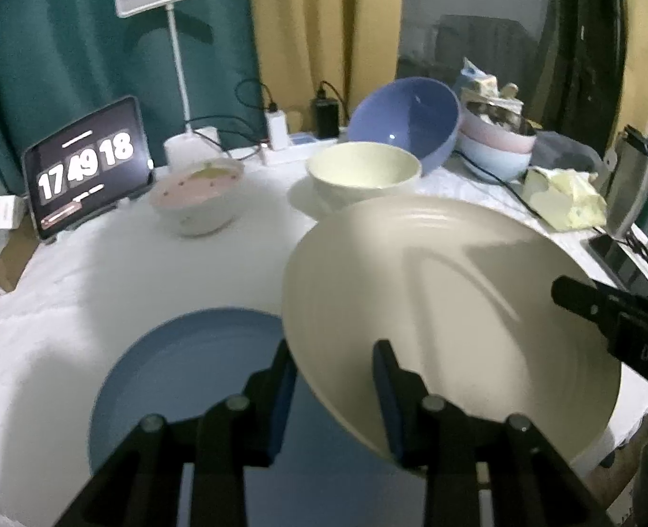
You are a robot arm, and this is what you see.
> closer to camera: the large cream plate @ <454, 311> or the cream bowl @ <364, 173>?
the large cream plate
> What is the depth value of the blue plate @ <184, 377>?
approximately 18.3 centimetres
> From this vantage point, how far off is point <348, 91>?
approximately 45.5 centimetres
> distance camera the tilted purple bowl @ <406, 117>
approximately 40.9 centimetres
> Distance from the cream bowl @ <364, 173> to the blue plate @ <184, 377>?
approximately 29.0 centimetres
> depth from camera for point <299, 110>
approximately 46.4 centimetres
